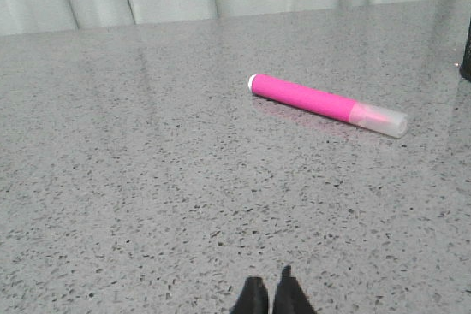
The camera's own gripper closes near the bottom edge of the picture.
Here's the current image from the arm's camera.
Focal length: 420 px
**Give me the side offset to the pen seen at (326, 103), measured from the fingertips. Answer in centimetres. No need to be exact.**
The sideways correction needed to align the end effector with the pen seen at (326, 103) is 4 centimetres right.

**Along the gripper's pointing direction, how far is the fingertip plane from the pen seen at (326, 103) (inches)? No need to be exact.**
Along the tool axis, the pen seen at (326, 103) sits beyond the tool tip by 8 inches.

